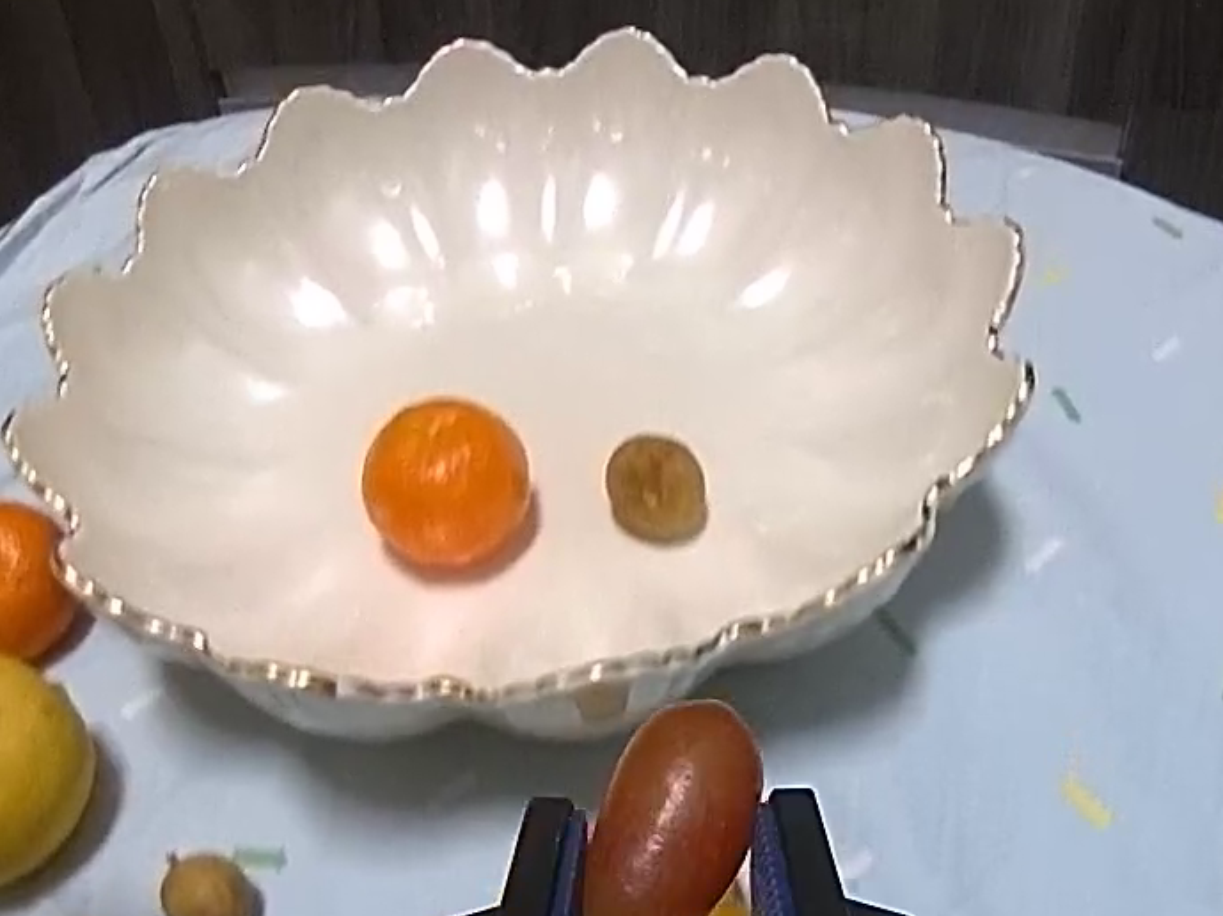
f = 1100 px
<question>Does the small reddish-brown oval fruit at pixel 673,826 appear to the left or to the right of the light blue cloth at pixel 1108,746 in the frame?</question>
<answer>left</answer>
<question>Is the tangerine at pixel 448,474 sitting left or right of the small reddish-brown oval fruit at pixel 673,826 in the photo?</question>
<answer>left</answer>
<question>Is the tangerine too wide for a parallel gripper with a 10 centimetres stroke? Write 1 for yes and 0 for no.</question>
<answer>0</answer>
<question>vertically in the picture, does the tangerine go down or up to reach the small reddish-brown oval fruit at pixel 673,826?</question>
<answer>down</answer>
